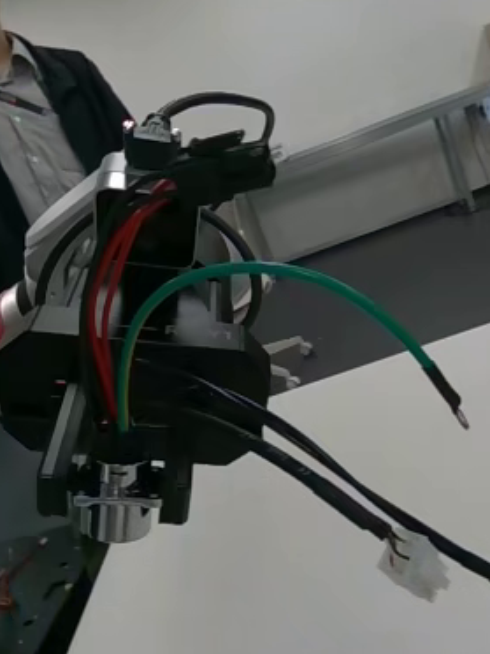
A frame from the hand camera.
Looking from the camera, how much further away is the spot at pixel x=302, y=329 than the spot at pixel x=320, y=363? Use a full sentence.
Answer: The offset in depth of the spot at pixel x=302, y=329 relative to the spot at pixel x=320, y=363 is 0.53 meters.
Guess how far the spot at pixel x=301, y=231 is from the lens. Use a full sentence.
Answer: The photo places the spot at pixel x=301, y=231 at a depth of 5.19 meters.
More than 3 meters between the camera and the spot at pixel x=369, y=153? Answer yes or no.
Answer: Yes
The spot at pixel x=413, y=90 vs the spot at pixel x=322, y=442, which is nearer the lens? Use a full sentence.
Answer: Depth-wise, of the spot at pixel x=413, y=90 and the spot at pixel x=322, y=442, the nearer is the spot at pixel x=322, y=442.
Taking depth into account, what's the distance between the spot at pixel x=301, y=231 and the spot at pixel x=413, y=90? Use a full sentence.
Answer: From the spot at pixel x=301, y=231 to the spot at pixel x=413, y=90 it is 1.29 meters.
The spot at pixel x=438, y=254 — depth? Use a full sentence.
Answer: The spot at pixel x=438, y=254 appears at a camera distance of 4.22 meters.
Compute the norm of the vector from the spot at pixel x=322, y=442 to the spot at pixel x=369, y=153. Use a full sentence.
Answer: The actual distance between the spot at pixel x=322, y=442 and the spot at pixel x=369, y=153 is close to 4.40 meters.
